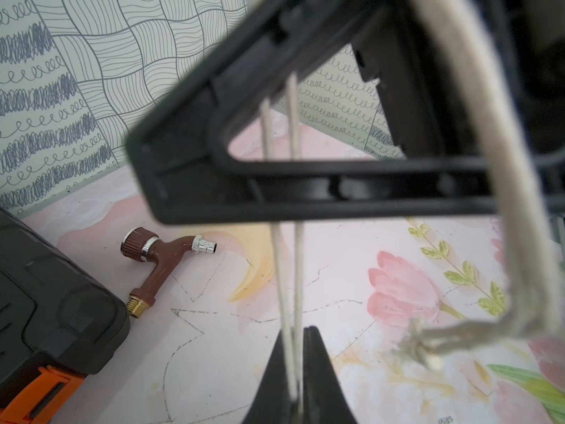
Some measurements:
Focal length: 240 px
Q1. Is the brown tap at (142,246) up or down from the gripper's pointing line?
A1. down

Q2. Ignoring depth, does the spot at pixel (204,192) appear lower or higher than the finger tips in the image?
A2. higher

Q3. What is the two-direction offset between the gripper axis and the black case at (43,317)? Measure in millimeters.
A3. left by 211mm / down by 77mm

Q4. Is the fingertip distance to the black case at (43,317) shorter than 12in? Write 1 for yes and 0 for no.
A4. 1

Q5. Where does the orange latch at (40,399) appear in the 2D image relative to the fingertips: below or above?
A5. below

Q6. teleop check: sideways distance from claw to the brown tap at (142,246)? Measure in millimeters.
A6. left by 197mm

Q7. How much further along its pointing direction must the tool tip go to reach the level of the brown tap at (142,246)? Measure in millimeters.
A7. 184mm

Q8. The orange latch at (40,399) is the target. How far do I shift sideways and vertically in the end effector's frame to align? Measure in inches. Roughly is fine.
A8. left by 8in / down by 5in

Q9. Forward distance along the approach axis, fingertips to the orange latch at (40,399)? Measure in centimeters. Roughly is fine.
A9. 4cm

